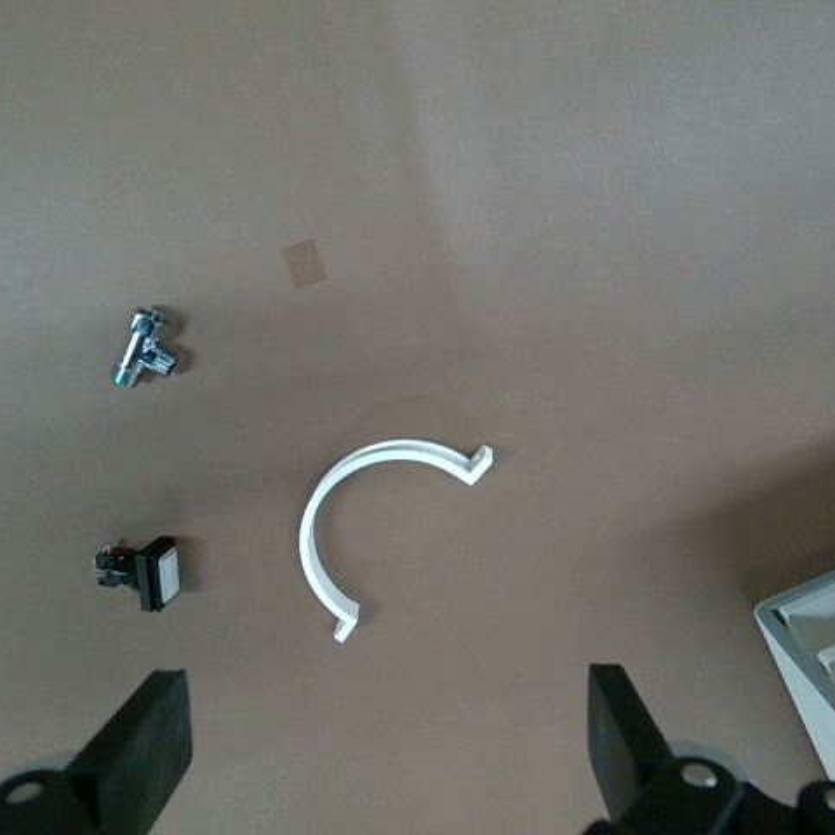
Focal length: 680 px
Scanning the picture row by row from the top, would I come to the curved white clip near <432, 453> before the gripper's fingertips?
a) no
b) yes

b

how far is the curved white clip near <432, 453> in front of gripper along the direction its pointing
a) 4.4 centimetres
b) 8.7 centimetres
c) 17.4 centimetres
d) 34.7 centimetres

d

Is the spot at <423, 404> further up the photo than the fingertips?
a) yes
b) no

a

